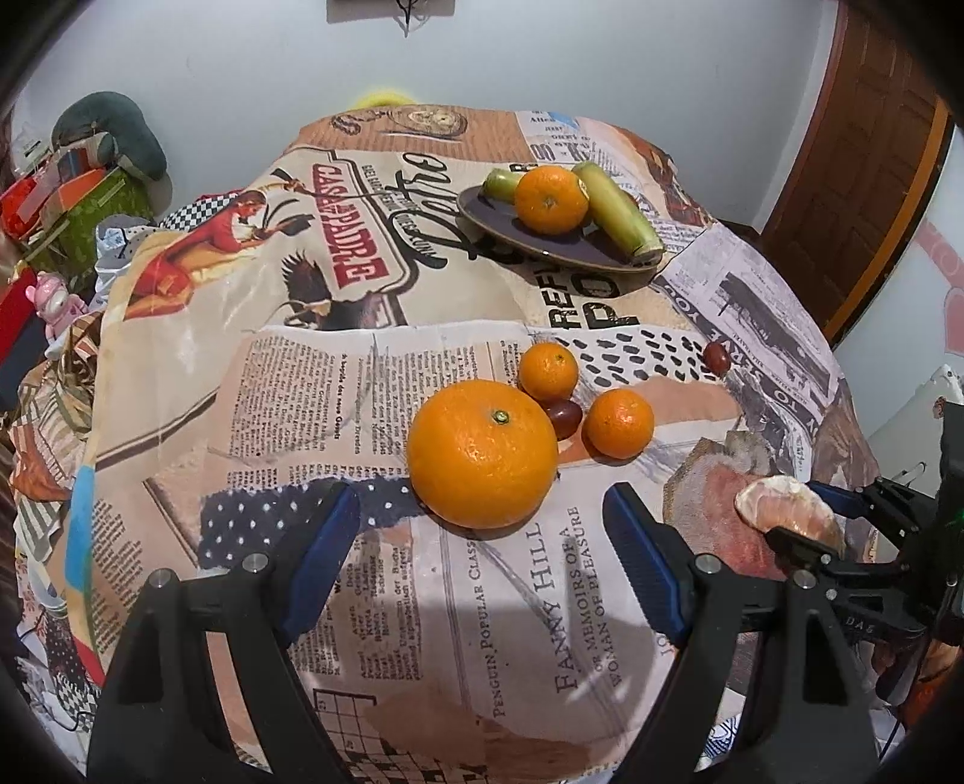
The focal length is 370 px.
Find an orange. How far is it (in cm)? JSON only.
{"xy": [483, 456], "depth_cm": 13.6}
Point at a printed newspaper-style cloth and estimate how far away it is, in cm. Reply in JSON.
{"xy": [349, 232], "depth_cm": 28.1}
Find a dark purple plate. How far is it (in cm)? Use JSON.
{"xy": [590, 249], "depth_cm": 30.6}
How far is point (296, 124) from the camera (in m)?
0.921
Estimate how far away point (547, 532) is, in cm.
16.3
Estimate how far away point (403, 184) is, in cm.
36.9
